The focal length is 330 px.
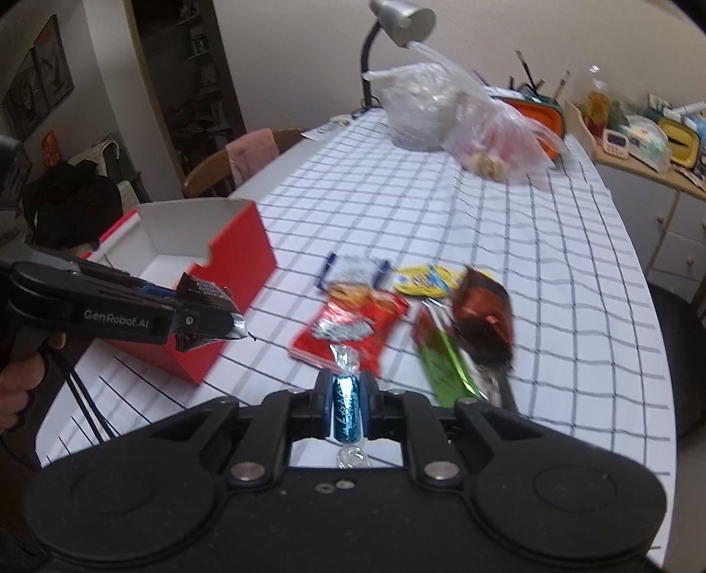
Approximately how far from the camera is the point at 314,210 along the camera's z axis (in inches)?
21.43

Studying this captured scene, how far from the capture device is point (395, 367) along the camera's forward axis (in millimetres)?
312

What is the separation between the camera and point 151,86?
1.526 meters

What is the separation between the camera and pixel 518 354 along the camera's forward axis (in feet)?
0.970

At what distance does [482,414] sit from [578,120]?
0.943m

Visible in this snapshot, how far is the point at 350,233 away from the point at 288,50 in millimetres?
942

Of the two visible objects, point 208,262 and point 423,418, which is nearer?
point 423,418

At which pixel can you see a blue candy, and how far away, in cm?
(347, 408), 11.0 cm

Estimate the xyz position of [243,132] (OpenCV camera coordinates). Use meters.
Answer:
(-0.906, -1.469, 2.520)

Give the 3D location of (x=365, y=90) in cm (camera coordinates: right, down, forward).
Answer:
(5.6, -62.7, 84.1)

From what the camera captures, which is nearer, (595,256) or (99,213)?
(595,256)

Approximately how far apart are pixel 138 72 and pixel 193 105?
5.379ft

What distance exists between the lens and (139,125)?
5.127ft

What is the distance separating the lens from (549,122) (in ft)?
1.614

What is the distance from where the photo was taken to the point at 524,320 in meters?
0.323

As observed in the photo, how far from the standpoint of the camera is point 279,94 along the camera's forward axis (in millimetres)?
1069

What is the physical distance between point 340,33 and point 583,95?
0.809 metres

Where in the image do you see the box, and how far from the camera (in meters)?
(238, 260), 0.367 meters

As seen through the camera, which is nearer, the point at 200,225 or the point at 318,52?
the point at 200,225
